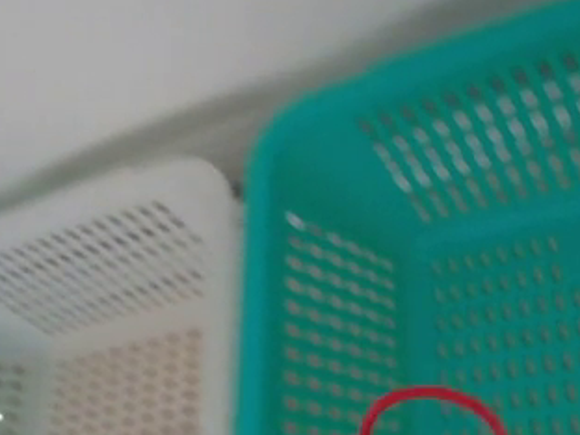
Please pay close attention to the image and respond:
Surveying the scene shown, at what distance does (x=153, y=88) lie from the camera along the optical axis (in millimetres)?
476

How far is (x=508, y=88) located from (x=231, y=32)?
184 mm

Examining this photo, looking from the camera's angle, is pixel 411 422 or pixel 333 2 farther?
pixel 333 2

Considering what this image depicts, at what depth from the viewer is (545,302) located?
0.342 metres

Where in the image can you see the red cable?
(434, 391)

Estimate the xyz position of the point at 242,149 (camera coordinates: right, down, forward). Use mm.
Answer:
(-30, -45, 508)

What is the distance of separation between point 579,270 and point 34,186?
40.8cm

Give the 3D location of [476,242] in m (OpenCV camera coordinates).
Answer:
(0.098, 0.013, 0.374)

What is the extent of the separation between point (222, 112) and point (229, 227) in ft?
0.577

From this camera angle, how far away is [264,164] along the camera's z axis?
33.9 cm

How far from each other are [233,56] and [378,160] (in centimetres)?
14.2

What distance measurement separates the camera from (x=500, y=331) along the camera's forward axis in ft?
1.142

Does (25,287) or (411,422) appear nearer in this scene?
(411,422)

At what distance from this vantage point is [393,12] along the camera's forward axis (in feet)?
1.385

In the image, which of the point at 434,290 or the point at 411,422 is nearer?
the point at 411,422

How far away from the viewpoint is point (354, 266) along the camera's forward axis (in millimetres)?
360

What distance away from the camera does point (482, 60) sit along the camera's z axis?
0.299 metres

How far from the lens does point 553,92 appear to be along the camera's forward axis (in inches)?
12.09
